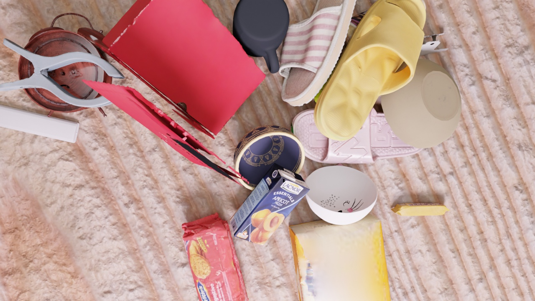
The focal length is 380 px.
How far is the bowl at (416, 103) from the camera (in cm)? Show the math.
Opposite edges: (453, 78), (395, 135)
Real size parallel to the image plane: about 13.1 cm
Apparent size = sqrt((453 - 395)^2 + (135 - 78)^2) = 81 px
Depth = focal length * real size / apparent size = 380 * 13.1 / 81 = 61.5 cm
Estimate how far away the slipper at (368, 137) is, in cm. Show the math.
Opposite edges: (304, 151), (421, 149)
Real size parallel to the image plane: about 19.5 cm
Apparent size = sqrt((421 - 304)^2 + (151 - 149)^2) = 117 px
Depth = focal length * real size / apparent size = 380 * 19.5 / 117 = 63.3 cm
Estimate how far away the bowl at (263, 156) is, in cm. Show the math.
Opposite edges: (234, 167), (301, 143)
Real size parallel to the image plane: about 11.5 cm
Apparent size = sqrt((301 - 234)^2 + (167 - 143)^2) = 71 px
Depth = focal length * real size / apparent size = 380 * 11.5 / 71 = 61.5 cm
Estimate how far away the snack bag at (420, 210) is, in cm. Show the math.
Opposite edges: (391, 210), (448, 208)
Real size parallel to the image plane: about 9.9 cm
Apparent size = sqrt((448 - 391)^2 + (210 - 208)^2) = 57 px
Depth = focal length * real size / apparent size = 380 * 9.9 / 57 = 66.0 cm
